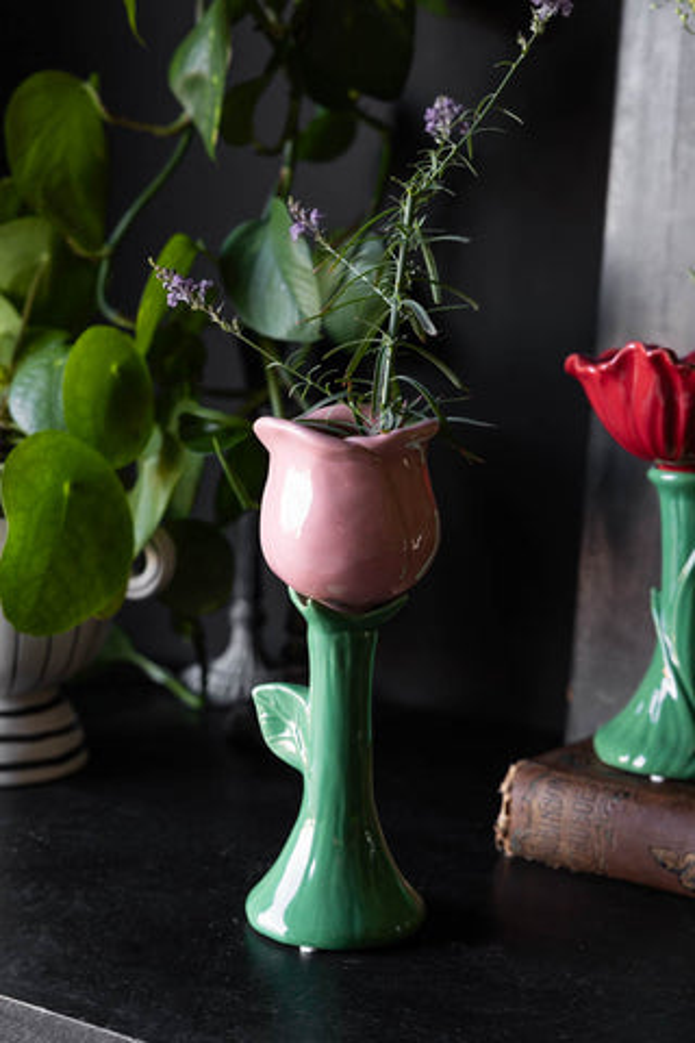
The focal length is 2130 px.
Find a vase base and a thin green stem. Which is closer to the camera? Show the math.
Vase base: pixel (335, 928), depth ≈ 92.1 cm
Thin green stem: pixel (129, 222), depth ≈ 123.4 cm
Compare the depths: 92.1 < 123.4
Closer: vase base
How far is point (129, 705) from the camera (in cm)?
135.3
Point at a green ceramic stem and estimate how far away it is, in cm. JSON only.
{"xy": [337, 800], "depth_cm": 92.7}
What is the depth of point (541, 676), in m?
1.332
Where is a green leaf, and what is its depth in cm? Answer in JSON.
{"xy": [272, 279], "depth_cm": 112.8}
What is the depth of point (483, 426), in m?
1.305
